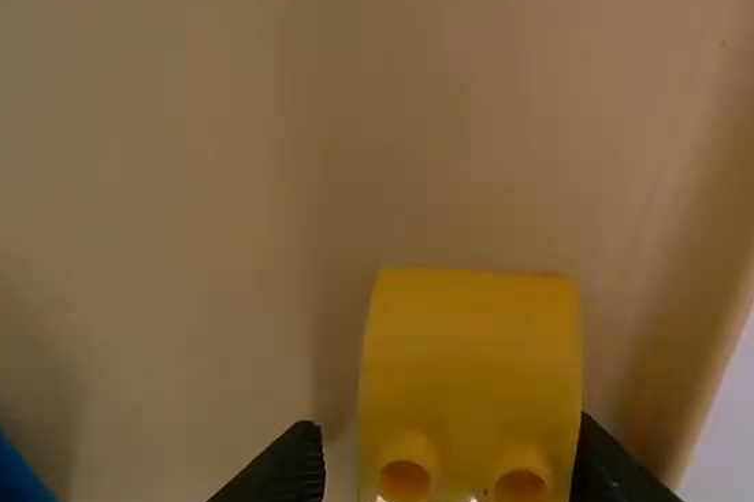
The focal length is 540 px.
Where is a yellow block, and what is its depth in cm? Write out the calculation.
Location: (471, 378)
Endpoints: (359, 421), (579, 421)
Span in pixels = 579 − 359 = 220 px
True span ≈ 3.2 cm
Depth = focal length × true span ÷ span in pixels = 540 × 3.2 ÷ 220 = 7.9 cm
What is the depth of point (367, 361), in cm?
7.9
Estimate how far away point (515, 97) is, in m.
0.084
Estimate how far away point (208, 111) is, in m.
0.090
